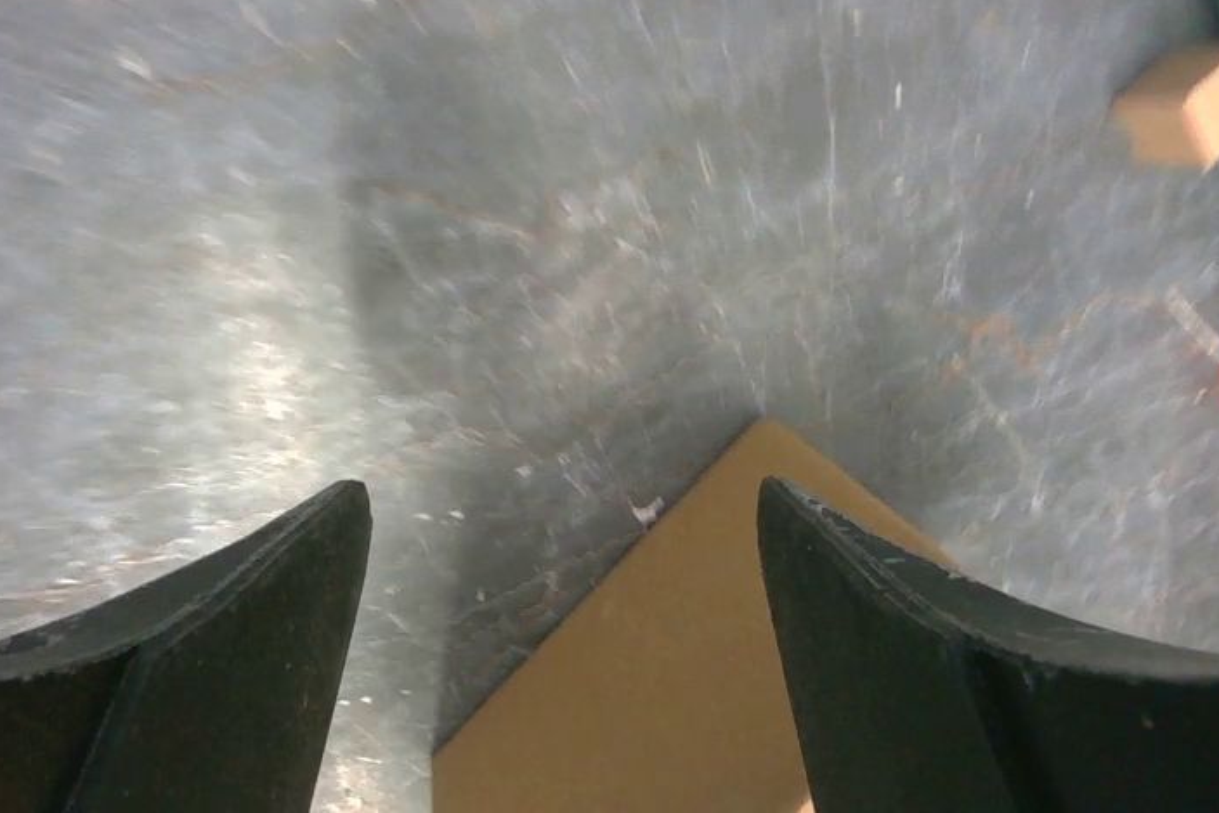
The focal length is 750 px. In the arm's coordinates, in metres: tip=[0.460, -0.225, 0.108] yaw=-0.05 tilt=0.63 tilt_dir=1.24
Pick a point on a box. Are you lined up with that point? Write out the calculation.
Box: at (1193, 106)
Where the gripper would land if it went straight down: (504, 380)
Error right in the image ≈ 0.207 m
Error up in the image ≈ 0.081 m
Image right, in the arm's axes = (cos(yaw), sin(yaw)) = (cos(-0.05), sin(-0.05)) = (0.999, -0.050)
Image up, in the arm's axes = (-sin(yaw), cos(yaw)) = (0.050, 0.999)
Move = error right × image right + error up × image up = 0.207 × (0.999, -0.050) + 0.081 × (0.050, 0.999) = (0.211, 0.071) m
Goal = tip + move = (0.460, -0.225) + (0.211, 0.071) = (0.671, -0.154) m
Length of the move = √(0.211² + 0.071²) = 0.223 m
Lined up (within 0.02 m)? 0.223 ≥ 0.02, so no
